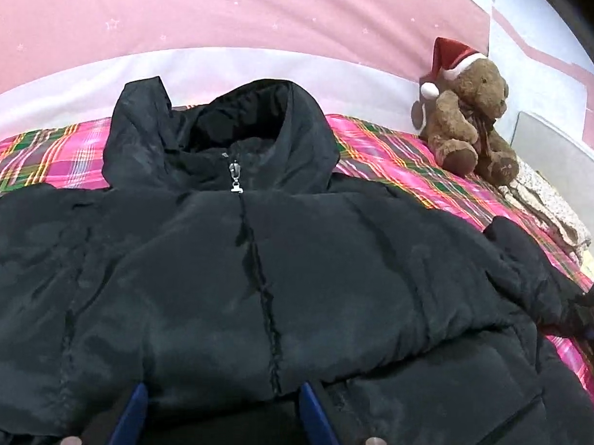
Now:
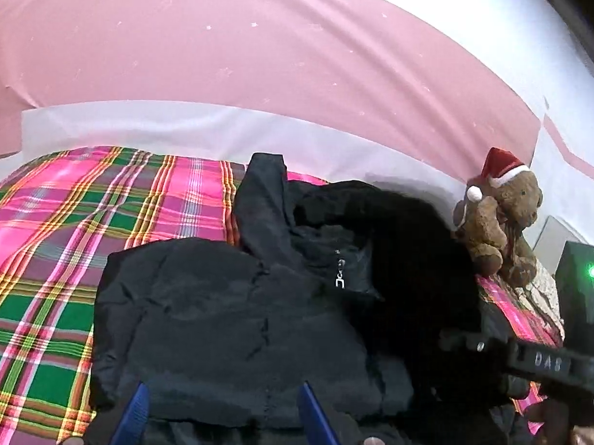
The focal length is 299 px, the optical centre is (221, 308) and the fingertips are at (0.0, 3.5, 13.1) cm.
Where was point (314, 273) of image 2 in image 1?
[196, 190]
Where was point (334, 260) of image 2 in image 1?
[223, 167]
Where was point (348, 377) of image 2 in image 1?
[191, 319]
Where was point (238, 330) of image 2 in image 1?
[35, 290]
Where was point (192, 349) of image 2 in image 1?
out of view
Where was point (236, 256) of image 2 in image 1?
[54, 197]
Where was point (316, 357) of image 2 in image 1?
[142, 301]
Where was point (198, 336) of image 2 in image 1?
out of view
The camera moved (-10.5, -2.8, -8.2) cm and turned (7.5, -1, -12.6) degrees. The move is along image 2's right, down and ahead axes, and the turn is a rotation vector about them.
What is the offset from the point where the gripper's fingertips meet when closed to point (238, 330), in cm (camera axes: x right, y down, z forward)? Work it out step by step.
Match in image 1: (35, 290)
Lens distortion: too large to triangulate
Depth ≈ 22.0 cm
Right of the camera = (x − centre x) × depth / focal length = (238 − 221) × 22.0 / 299 = 1.3 cm
Down from the camera = (y − centre y) × depth / focal length = (330 − 308) × 22.0 / 299 = 1.6 cm
Offset = (right, down, depth) − fingertips = (1.3, 1.6, 22.0) − (0.0, 3.5, 13.1) = (1.3, -1.9, 8.9) cm
Between the fingers? no
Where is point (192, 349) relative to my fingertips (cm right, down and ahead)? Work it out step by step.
Match in image 1: out of view, so can't triangulate
Depth ≈ 20.4 cm
Right of the camera = (x − centre x) × depth / focal length = (192 − 221) × 20.4 / 299 = -2.0 cm
Down from the camera = (y − centre y) × depth / focal length = (349 − 308) × 20.4 / 299 = 2.8 cm
Offset = (right, down, depth) − fingertips = (-2.0, 2.8, 20.4) − (0.0, 3.5, 13.1) = (-2.0, -0.7, 7.3) cm
Between the fingers? no
